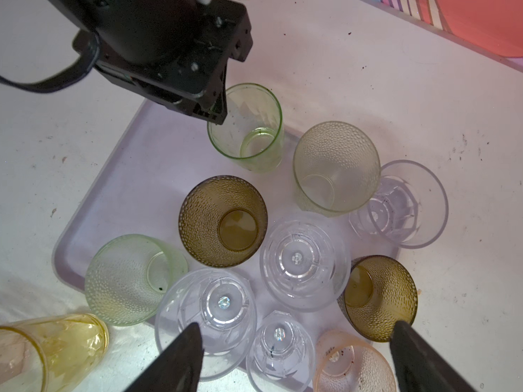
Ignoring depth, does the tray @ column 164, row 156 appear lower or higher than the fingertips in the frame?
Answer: higher
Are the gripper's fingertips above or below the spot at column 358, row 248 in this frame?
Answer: below
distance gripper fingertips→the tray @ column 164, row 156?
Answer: ~298 millimetres
